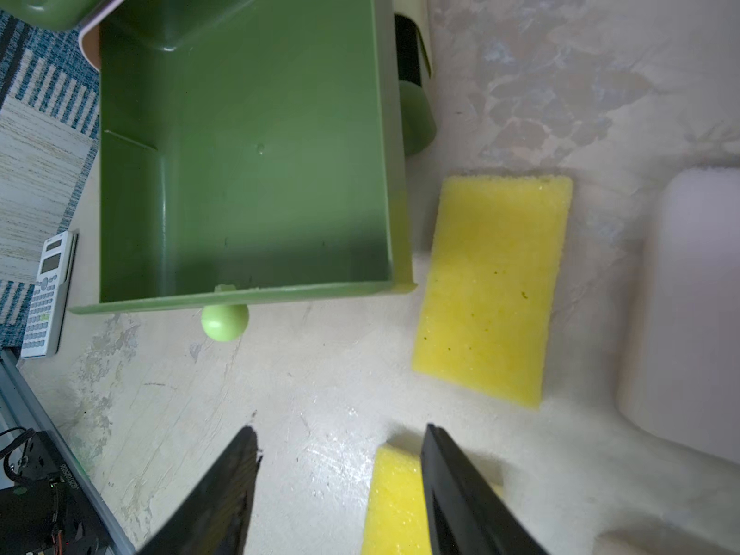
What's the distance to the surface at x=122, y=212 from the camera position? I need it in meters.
The surface at x=122, y=212 has a depth from the camera of 0.197 meters.
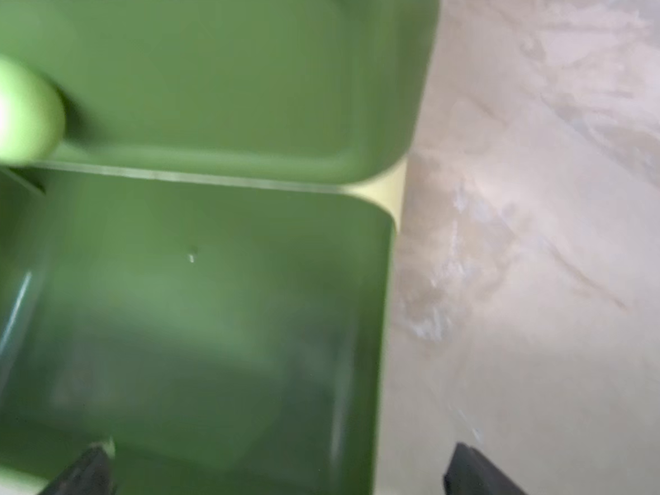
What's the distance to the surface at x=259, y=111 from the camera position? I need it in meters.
The surface at x=259, y=111 has a depth from the camera of 0.087 meters.
